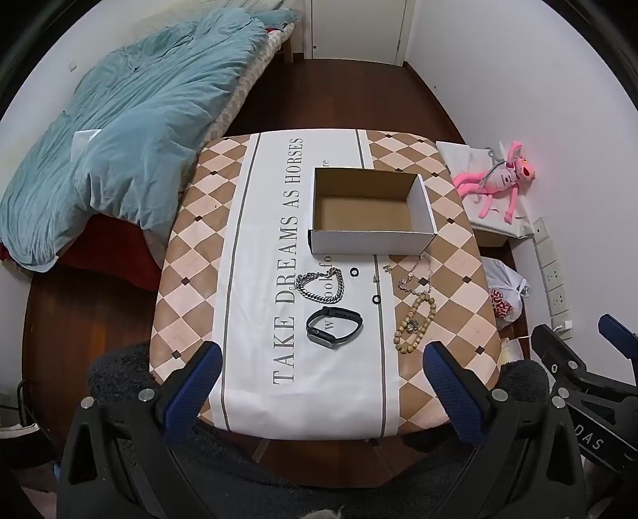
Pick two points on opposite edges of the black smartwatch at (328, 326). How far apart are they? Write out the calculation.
Physical span ~ 7.2 cm
Opposite edges: (307, 322), (357, 332)
Span in pixels = sqrt((357 - 307)**2 + (332 - 322)**2) = 51 px
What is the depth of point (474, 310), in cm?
33.2
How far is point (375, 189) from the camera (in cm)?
39.8
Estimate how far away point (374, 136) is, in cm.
49.2
